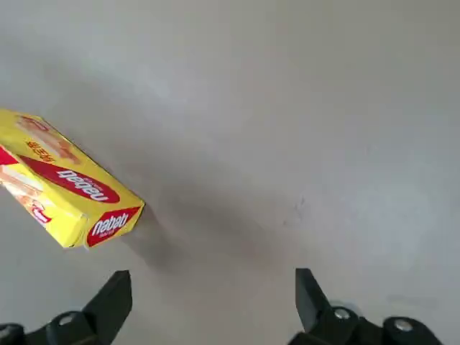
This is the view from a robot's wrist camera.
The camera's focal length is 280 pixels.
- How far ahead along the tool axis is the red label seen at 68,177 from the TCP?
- 13.0cm
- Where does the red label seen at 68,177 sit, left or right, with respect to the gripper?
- left
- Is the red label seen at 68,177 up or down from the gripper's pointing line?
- up
